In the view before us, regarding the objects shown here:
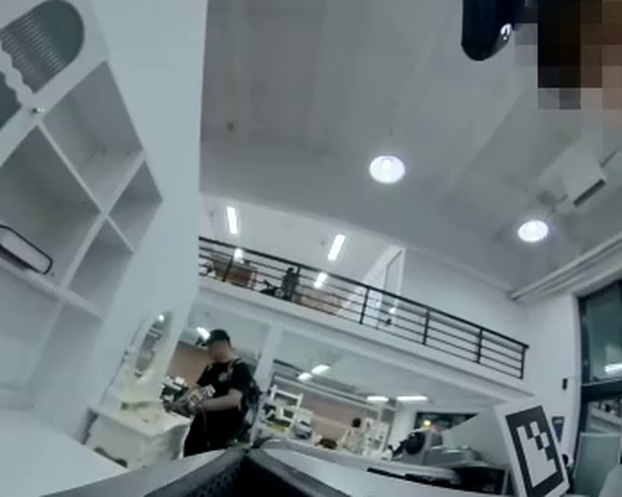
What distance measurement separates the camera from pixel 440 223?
5.666m

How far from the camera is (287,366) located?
5101 millimetres

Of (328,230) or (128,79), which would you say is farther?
(328,230)

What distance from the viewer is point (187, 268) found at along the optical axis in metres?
2.276

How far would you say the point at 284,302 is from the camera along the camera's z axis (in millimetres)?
4185

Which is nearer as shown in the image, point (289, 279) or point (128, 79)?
point (128, 79)

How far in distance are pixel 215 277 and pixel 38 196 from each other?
4.023 meters

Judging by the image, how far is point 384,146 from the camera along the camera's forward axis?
16.386ft

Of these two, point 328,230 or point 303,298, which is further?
point 328,230

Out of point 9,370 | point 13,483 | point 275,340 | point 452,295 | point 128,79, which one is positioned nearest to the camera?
point 13,483

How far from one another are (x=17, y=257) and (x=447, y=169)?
5750 mm

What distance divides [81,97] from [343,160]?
17.376 feet

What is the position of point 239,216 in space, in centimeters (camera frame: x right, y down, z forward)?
(-147.0, -71.2, 567.5)

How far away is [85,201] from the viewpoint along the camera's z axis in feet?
2.409

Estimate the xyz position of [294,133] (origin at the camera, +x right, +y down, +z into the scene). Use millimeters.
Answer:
(-241, -2147, 5162)

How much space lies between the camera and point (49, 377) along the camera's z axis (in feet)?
2.234

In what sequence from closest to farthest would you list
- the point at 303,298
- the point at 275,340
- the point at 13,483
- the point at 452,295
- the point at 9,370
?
the point at 13,483 < the point at 9,370 < the point at 275,340 < the point at 303,298 < the point at 452,295

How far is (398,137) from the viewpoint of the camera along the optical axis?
476.9cm

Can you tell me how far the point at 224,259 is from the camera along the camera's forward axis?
188.70 inches

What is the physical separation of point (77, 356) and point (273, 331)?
346.0 centimetres

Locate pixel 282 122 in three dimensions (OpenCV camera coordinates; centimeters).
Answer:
(-44.5, -230.1, 498.8)

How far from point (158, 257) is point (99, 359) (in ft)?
2.672

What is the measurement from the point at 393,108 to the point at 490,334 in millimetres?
4319
